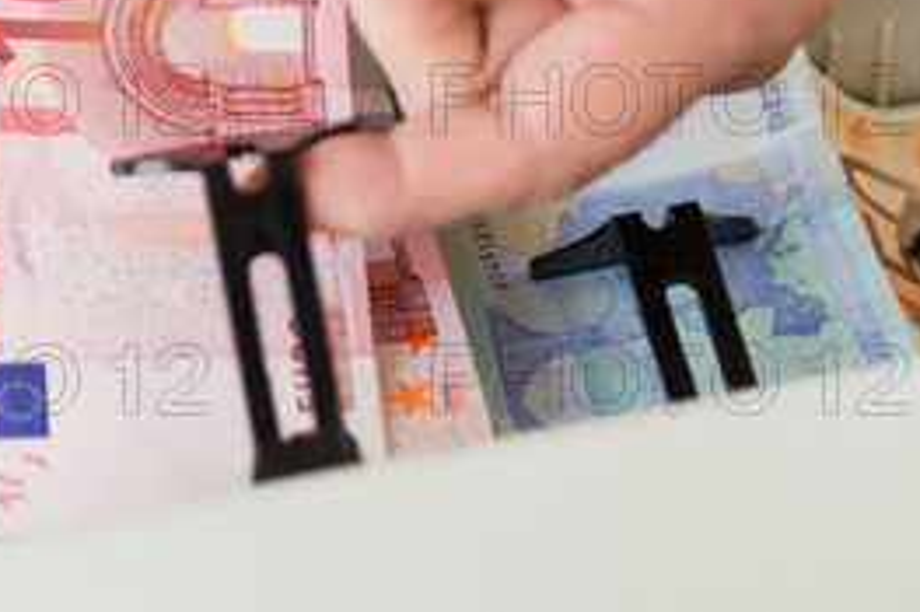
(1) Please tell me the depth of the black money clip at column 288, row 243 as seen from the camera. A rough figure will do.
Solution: Looks like 54cm.
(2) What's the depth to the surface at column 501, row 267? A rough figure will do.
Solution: The camera is 62cm from the surface at column 501, row 267.
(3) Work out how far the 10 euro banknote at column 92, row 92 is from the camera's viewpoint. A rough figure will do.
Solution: 59cm, roughly.
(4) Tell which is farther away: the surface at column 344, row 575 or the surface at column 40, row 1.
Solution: The farther one is the surface at column 40, row 1.
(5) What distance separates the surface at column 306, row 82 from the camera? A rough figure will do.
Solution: The surface at column 306, row 82 sits about 60cm away.
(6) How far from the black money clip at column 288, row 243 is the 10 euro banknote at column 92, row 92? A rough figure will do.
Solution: They're about 6cm apart.
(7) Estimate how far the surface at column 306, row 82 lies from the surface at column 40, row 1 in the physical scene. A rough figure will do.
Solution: I'd say 5cm.
